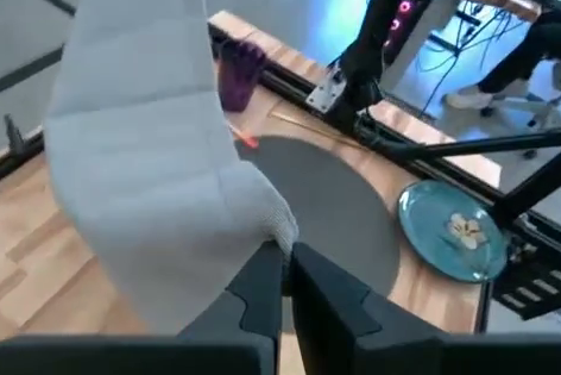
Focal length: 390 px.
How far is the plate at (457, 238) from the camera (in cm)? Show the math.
Actual span ≈ 21.3 cm
Edges: (407, 187), (495, 275)
Apparent span = √((495 - 407)² + (275 - 187)²) = 124 px
Depth = focal length × actual span / apparent span = 390 × 21.3 / 124 = 67.0 cm
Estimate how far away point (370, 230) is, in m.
0.679
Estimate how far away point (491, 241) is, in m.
0.711
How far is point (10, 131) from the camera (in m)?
0.580
